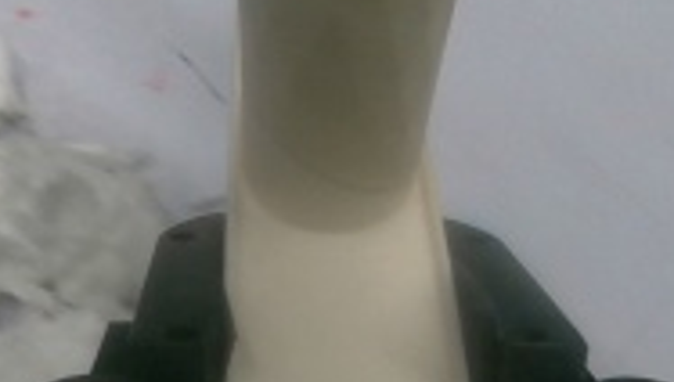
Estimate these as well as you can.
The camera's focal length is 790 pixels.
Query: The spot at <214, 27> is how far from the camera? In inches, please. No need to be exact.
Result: 9 inches
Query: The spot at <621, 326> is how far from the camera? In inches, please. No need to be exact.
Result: 8 inches
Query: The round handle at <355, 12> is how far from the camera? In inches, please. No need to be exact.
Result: 3 inches
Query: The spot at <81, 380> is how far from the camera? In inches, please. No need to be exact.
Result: 3 inches
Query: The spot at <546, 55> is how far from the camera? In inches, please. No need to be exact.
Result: 10 inches
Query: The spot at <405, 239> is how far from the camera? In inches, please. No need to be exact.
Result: 4 inches
